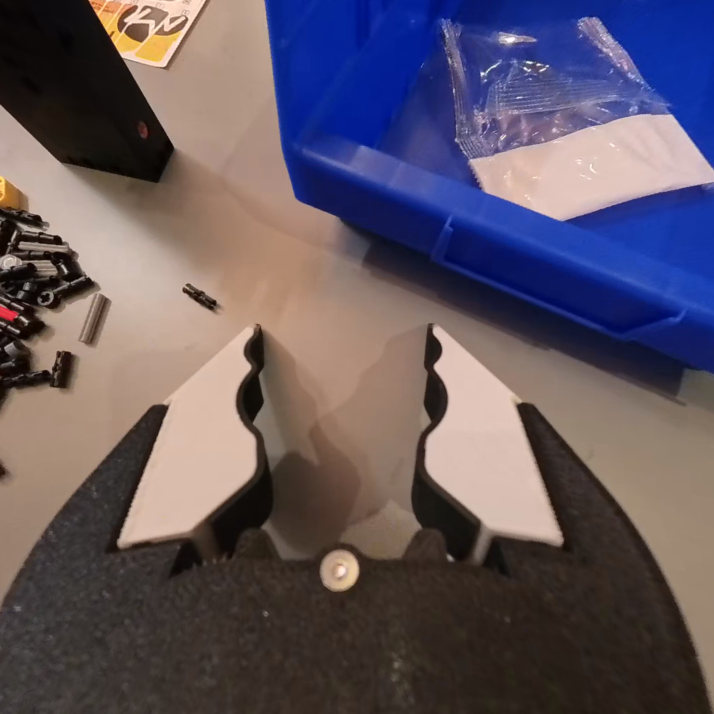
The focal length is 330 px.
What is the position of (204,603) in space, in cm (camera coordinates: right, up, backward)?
(-2.2, -3.6, -4.7)

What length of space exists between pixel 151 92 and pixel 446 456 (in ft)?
0.806

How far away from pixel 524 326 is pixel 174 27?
26.6 centimetres

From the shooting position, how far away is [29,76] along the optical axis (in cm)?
12.6

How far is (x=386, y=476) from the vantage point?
137mm

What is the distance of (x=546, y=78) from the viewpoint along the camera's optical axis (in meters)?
0.186

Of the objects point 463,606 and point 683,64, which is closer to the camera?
point 463,606

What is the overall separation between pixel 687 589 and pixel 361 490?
12.8 centimetres

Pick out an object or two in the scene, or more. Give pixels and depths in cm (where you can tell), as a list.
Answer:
- lone black pin (199,295): 15.1 cm
- blue bin (511,237): 11.0 cm
- sticker sheet (153,9): 20.4 cm
- clear plastic bag (554,134)
- grey axle (93,317): 14.8 cm
- tall black block (59,91): 13.0 cm

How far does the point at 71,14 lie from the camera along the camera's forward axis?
11.4 centimetres

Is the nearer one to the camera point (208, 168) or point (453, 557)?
point (453, 557)

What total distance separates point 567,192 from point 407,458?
0.149 meters

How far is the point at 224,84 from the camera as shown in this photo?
0.623 feet

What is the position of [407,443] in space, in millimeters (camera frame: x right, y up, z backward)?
(21, -37, -141)

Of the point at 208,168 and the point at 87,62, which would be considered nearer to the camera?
the point at 87,62

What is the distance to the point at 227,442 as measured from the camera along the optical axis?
3.08 inches

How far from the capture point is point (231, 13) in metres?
0.204

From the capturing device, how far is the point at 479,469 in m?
0.074
